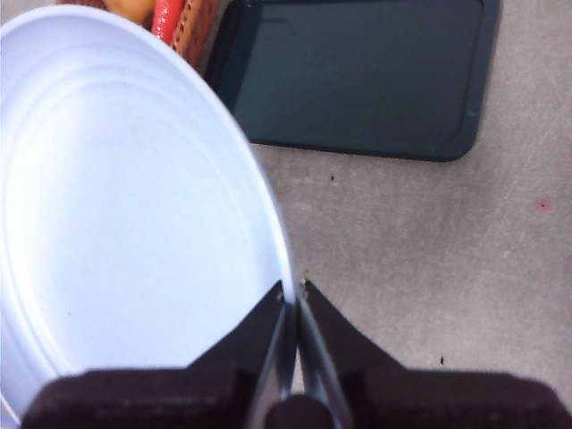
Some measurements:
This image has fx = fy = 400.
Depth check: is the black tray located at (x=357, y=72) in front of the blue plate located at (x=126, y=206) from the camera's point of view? no
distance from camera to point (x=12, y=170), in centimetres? 18.7
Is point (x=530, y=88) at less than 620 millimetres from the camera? yes
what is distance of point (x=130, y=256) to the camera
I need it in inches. 6.9
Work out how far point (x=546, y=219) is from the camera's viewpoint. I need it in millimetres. 290
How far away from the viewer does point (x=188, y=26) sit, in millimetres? 369
